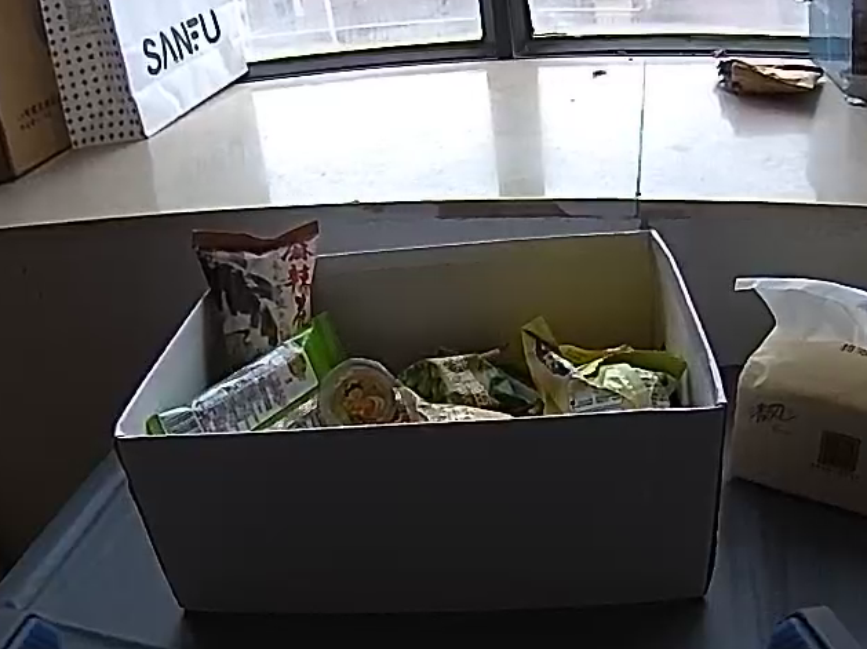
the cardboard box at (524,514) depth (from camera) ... 39 centimetres
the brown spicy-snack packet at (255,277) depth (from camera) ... 52 centimetres
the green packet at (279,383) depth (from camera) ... 50 centimetres
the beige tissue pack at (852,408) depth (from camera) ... 41 centimetres
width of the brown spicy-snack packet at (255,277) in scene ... 6 centimetres
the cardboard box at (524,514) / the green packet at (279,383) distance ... 18 centimetres
